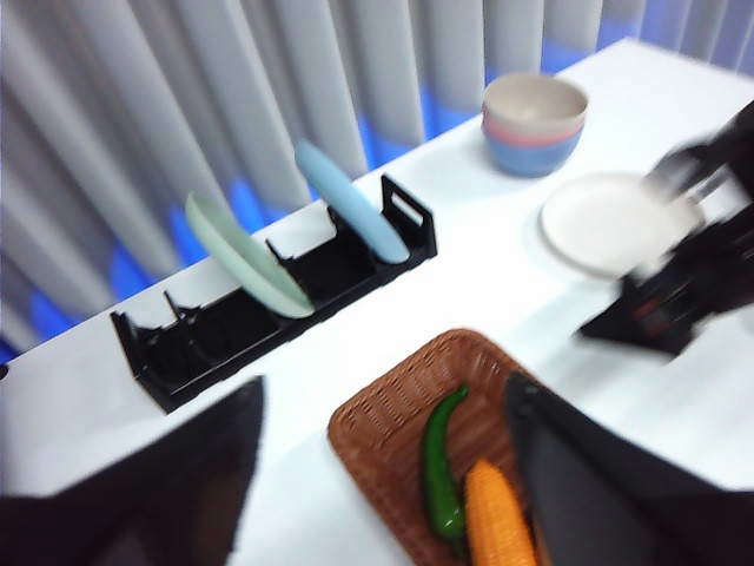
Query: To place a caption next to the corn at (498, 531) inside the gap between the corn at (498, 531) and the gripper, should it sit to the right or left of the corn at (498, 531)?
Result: Left.
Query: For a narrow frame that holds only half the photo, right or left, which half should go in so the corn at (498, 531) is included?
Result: Right.
